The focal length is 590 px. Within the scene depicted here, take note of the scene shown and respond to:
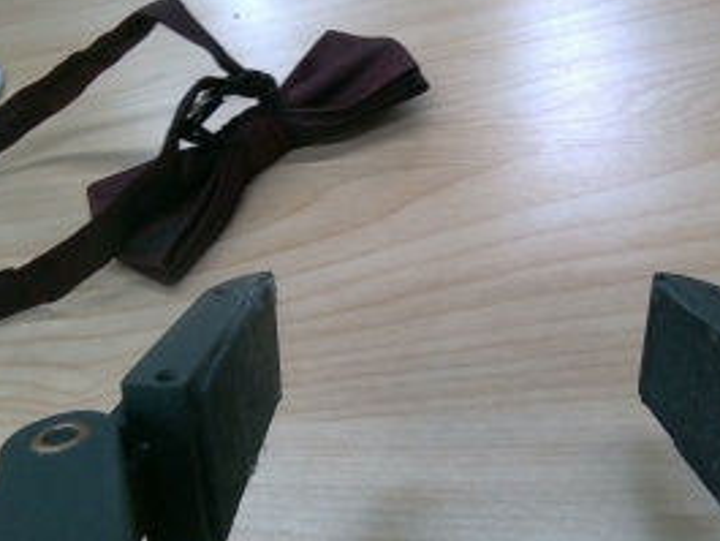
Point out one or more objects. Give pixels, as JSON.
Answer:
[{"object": "bow tie", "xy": [245, 134]}]

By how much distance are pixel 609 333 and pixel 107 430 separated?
10.6 centimetres

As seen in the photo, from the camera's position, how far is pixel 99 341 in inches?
7.03

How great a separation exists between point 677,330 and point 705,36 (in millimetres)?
156

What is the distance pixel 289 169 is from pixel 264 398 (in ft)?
0.409

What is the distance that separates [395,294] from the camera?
0.515 feet

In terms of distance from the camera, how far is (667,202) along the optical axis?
15.0 centimetres

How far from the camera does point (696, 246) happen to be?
0.139m

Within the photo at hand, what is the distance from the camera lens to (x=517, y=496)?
11.4 cm

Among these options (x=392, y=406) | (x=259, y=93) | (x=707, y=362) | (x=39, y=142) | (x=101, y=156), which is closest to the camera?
(x=707, y=362)

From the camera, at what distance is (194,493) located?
2.81 inches

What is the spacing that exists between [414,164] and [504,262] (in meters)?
0.053

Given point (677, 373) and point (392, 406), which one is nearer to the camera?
point (677, 373)

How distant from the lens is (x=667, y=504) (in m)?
0.105

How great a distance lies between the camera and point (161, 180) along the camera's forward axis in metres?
0.190

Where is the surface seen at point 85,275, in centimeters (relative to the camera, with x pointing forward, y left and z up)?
(19.0, 8.4, -0.2)

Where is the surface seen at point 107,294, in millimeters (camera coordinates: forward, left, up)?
(191, 78, -8)

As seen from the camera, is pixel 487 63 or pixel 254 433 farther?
pixel 487 63
